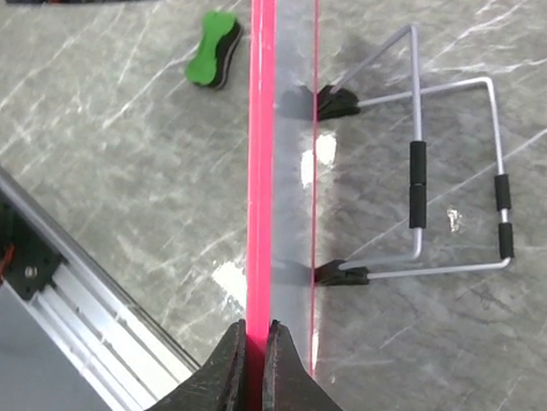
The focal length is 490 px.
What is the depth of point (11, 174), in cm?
60.1
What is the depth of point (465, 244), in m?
0.381
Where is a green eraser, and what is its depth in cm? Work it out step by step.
Pixel: (207, 69)
Edges: (202, 85), (226, 13)
Size in the image = √((226 − 202)² + (85 − 13)²) = 76 px
Physical size ≈ 7.5 cm
Distance from the camera = focal length × physical size ÷ size in the image = 490 × 7.5 ÷ 76 = 48.4 cm
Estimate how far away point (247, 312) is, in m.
0.130
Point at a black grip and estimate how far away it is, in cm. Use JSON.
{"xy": [501, 180], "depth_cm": 36.9}
